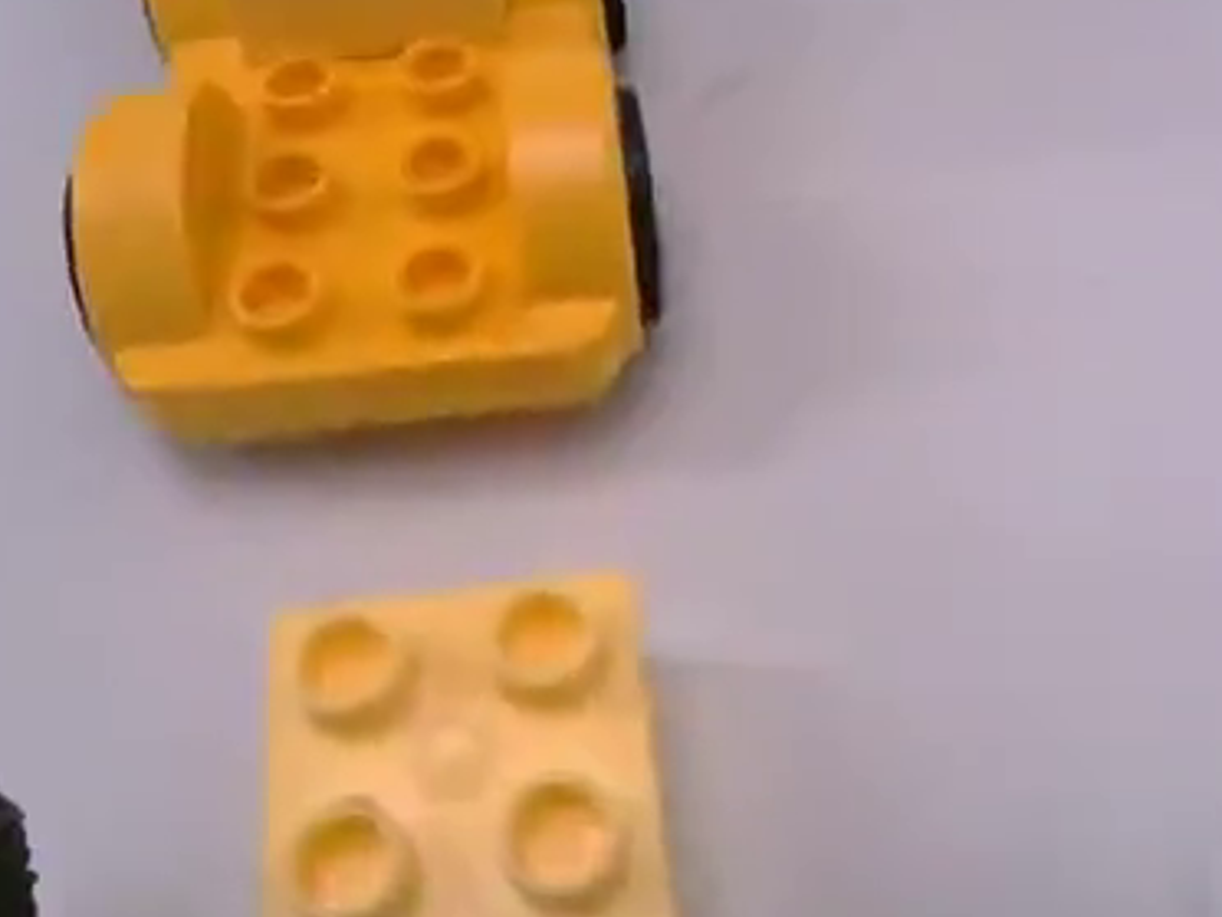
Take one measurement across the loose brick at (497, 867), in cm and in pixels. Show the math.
True span: about 3.1 cm
Opposite edges: (264, 867), (671, 867)
Apparent span = 671 - 264 = 407 px
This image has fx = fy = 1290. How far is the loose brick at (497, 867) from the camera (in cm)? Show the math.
Depth = focal length * true span / apparent span = 1290 * 3.1 / 407 = 9.8 cm
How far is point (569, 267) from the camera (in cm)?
12.9
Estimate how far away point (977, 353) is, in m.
0.149
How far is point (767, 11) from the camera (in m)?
0.187
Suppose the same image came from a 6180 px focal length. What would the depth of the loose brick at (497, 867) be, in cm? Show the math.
Depth = focal length * true span / apparent span = 6180 * 3.1 / 407 = 47.1 cm
